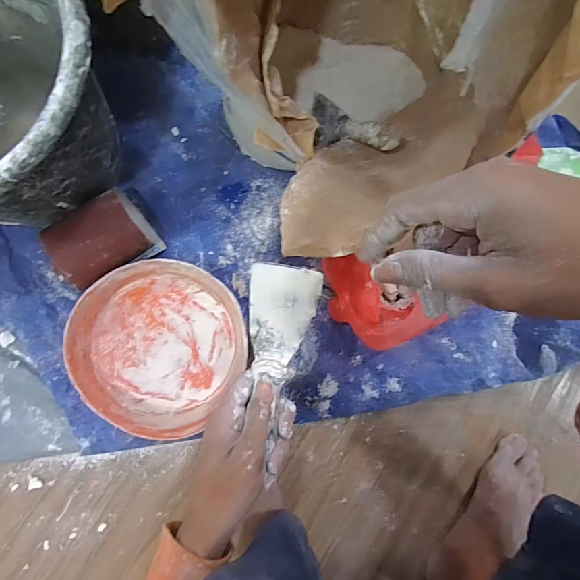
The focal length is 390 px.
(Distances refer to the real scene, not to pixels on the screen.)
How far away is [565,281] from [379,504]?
470 millimetres

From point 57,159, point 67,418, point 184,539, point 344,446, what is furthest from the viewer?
point 344,446

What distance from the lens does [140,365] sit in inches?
19.80

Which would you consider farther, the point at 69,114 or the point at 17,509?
the point at 17,509

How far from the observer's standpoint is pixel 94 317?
0.496m

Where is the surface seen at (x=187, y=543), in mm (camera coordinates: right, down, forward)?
(-79, 197, 299)

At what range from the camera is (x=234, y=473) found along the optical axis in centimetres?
29.8

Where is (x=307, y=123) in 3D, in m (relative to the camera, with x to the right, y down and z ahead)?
(0.018, -0.178, 0.411)

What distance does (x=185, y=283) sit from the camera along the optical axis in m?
0.522

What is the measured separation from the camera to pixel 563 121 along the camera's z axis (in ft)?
1.842

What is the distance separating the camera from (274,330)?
1.099 feet

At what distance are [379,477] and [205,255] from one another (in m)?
0.388

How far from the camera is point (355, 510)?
52.4 cm

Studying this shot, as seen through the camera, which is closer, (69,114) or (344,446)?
(69,114)

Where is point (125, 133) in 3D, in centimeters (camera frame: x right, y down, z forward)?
(-22.4, -21.3, 52.5)

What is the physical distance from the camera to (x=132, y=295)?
511 millimetres

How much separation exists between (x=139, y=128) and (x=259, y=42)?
264mm

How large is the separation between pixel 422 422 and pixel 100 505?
1.452ft

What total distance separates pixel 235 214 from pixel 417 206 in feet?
1.152

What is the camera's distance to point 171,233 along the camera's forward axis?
520 mm

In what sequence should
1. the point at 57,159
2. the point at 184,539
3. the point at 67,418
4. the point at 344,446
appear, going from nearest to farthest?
1. the point at 184,539
2. the point at 57,159
3. the point at 67,418
4. the point at 344,446

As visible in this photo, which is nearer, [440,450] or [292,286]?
[292,286]

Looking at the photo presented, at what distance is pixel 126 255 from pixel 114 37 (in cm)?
33.1
